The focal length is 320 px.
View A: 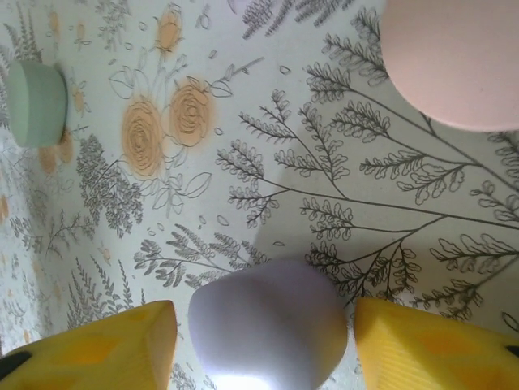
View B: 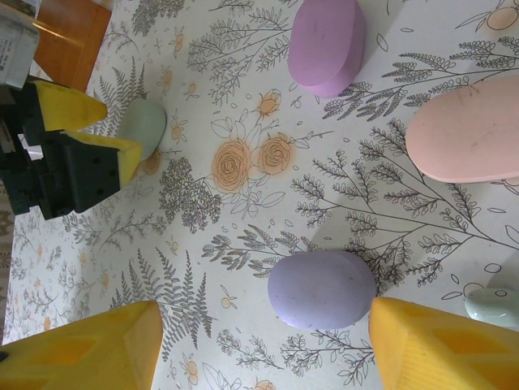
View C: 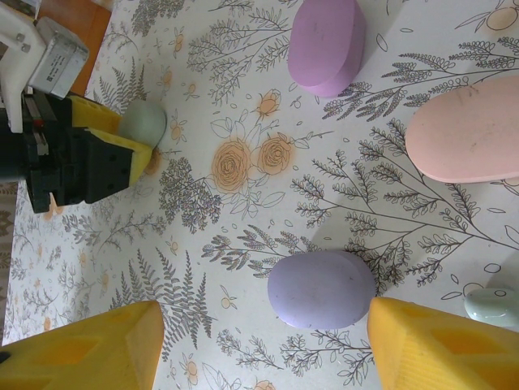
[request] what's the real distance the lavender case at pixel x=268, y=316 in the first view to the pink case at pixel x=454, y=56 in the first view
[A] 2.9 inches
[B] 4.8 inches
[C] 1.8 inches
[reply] A
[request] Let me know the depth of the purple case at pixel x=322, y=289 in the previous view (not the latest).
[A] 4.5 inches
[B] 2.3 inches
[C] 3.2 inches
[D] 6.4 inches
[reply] D
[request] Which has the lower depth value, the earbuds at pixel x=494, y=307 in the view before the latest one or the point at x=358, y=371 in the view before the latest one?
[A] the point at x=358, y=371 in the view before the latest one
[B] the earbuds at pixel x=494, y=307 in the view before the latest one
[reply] B
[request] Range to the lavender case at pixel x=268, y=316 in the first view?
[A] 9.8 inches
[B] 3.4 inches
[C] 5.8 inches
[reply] B
